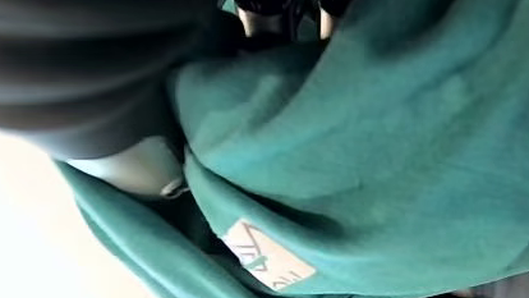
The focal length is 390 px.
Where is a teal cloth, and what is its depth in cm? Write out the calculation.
Position in the image: (409, 155)
Endpoints: (349, 9), (478, 283)
Apparent span = √((478 - 349)² + (283 - 9)²) = 303 px
Physical span ≈ 5.6 cm
Distance = focal length × physical span / apparent span = 390 × 5.6 / 303 = 7.2 cm
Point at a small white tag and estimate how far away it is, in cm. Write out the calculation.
Position in the image: (260, 253)
Endpoints: (227, 232), (297, 282)
Apparent span = √((297 - 227)² + (282 - 232)²) = 86 px
Physical span ≈ 1.9 cm
Distance = focal length × physical span / apparent span = 390 × 1.9 / 86 = 8.6 cm
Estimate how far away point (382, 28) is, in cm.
6.1
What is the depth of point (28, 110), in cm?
6.3
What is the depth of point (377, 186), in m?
0.071
